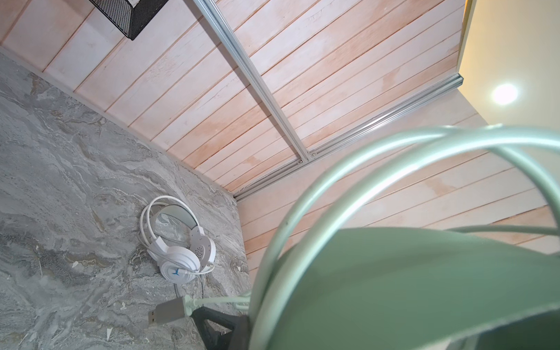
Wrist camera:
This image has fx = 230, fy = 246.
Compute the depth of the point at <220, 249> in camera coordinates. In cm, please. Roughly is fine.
80 centimetres
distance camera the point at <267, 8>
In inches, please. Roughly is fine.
23 inches
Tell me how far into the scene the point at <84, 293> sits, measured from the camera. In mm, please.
367 millimetres
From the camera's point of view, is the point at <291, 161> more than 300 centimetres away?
no
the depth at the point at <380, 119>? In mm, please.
957 millimetres
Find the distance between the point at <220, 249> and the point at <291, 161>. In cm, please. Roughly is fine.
47 centimetres
